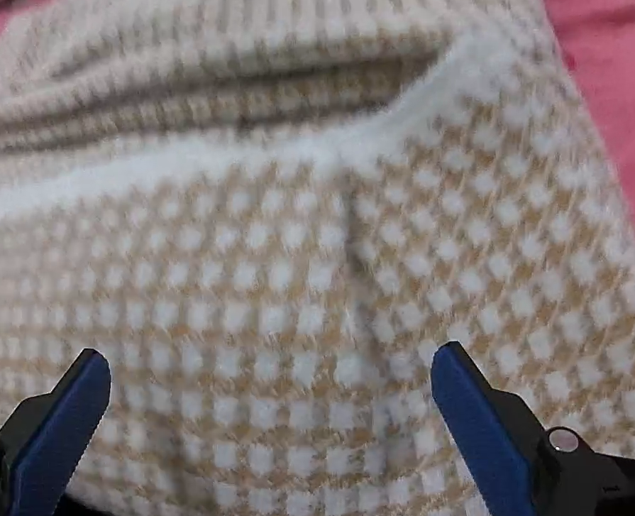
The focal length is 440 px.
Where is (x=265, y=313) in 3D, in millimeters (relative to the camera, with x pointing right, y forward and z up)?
(-17, 144, -18)

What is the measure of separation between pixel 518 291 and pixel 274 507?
10.0 cm

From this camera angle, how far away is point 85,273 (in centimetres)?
15.5

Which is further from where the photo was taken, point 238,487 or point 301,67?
point 301,67

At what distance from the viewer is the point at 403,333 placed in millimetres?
136

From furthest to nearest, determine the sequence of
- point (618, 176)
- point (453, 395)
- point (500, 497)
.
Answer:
point (618, 176)
point (453, 395)
point (500, 497)

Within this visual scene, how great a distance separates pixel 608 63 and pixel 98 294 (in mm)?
284

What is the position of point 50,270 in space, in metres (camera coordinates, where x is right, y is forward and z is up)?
(-0.111, 0.158, -0.006)

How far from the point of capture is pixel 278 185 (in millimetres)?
167

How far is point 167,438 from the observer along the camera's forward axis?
12.9 cm

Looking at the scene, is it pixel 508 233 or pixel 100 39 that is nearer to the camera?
pixel 508 233

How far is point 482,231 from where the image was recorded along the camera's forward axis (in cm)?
13.9

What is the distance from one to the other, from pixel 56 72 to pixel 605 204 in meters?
0.310

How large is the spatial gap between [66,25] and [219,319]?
0.938 ft

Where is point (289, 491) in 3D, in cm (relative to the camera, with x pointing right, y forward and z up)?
(-0.7, 11.9, -7.1)

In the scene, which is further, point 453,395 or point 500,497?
point 453,395

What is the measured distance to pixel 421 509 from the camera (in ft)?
0.355

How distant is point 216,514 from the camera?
0.120 m

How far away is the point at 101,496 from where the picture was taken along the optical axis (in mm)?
130

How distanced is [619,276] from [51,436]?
0.154 metres

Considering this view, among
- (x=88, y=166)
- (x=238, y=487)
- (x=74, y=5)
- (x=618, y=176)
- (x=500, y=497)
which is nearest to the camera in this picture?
(x=500, y=497)

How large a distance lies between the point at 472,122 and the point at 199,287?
0.115 metres

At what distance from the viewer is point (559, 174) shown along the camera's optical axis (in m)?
0.130
